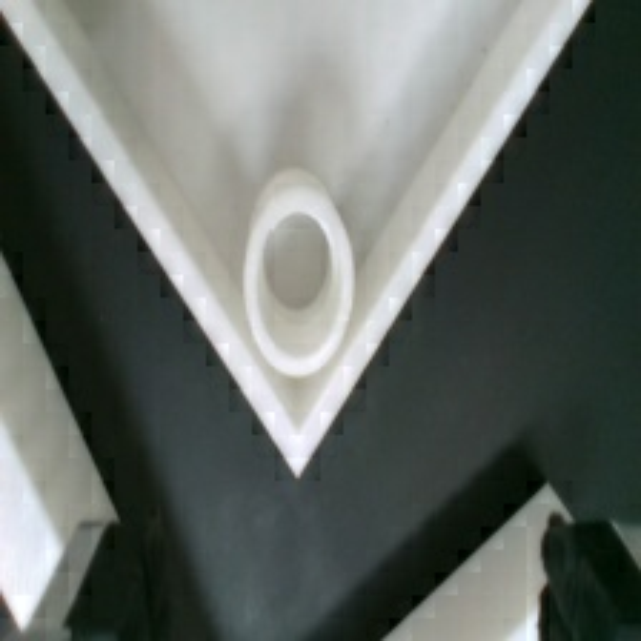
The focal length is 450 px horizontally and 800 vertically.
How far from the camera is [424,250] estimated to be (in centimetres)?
13.1

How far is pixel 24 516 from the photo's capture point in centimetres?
13.1

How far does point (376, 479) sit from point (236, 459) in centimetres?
5.4

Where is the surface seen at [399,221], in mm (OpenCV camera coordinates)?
(25, -18, 152)

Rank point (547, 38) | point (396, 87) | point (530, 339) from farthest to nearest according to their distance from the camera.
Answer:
point (530, 339) > point (396, 87) > point (547, 38)

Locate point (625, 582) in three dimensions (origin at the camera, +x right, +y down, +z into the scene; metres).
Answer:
(0.048, 0.024, 0.072)

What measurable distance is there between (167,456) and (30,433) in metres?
0.044

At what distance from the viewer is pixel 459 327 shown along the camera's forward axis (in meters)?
0.171

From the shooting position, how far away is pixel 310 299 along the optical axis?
0.526 ft

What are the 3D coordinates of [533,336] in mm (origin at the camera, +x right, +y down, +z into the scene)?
(80, 5, 175)

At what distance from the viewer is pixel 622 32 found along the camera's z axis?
162 mm

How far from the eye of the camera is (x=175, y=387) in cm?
16.0

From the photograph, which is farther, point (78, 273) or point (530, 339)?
point (530, 339)

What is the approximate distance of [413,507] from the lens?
18.1cm

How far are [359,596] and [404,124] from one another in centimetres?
10.6

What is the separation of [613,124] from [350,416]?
114 millimetres

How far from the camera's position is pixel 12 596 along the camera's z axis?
5.27 inches

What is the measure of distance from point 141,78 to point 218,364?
5.8cm

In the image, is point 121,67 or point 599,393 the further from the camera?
point 599,393

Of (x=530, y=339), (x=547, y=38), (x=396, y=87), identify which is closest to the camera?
(x=547, y=38)

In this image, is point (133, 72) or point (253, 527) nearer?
point (133, 72)

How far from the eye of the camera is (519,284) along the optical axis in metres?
0.171

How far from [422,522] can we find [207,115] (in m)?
0.119
